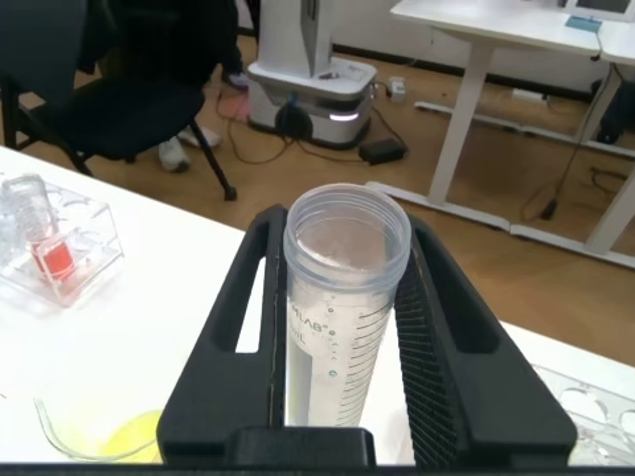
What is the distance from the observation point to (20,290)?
1.354ft

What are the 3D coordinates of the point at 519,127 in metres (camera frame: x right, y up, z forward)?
(1.107, 0.606, 2.388)

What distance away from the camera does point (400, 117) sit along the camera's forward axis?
7.882 ft

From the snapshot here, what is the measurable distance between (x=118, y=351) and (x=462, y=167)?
6.334ft

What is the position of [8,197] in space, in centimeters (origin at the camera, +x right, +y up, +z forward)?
(-25.8, 3.4, 34.7)

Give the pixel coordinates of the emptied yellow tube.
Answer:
(335, 311)

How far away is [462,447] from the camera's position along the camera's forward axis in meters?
0.072

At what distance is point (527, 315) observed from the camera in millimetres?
1376

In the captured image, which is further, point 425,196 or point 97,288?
point 425,196

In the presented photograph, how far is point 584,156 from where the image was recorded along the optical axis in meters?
2.209

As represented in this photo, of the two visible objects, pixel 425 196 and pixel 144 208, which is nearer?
pixel 144 208

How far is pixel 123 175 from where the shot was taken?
181.4 cm

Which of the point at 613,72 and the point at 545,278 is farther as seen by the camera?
the point at 613,72

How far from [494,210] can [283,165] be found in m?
0.919

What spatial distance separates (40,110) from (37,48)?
337 mm

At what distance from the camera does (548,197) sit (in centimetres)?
190.0

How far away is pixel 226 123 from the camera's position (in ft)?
7.261

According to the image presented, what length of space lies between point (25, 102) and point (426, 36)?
8.459 ft
